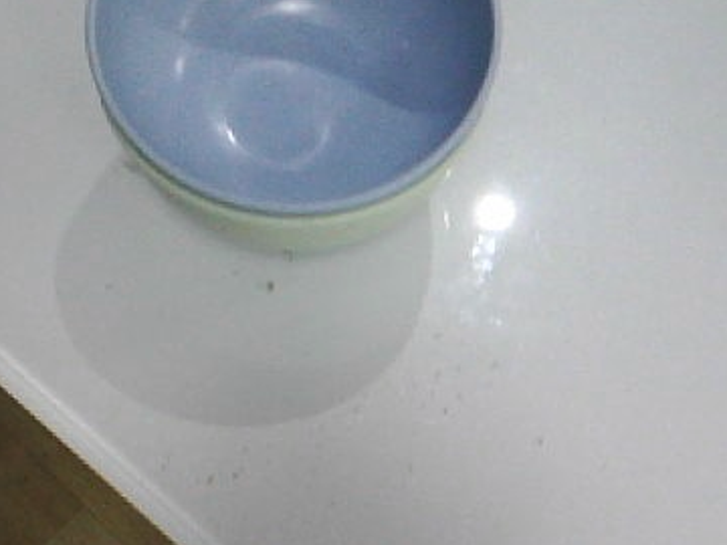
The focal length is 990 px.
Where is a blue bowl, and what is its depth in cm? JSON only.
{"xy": [285, 75], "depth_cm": 38.1}
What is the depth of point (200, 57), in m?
0.367
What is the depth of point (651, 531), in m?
0.338
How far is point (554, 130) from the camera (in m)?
0.395
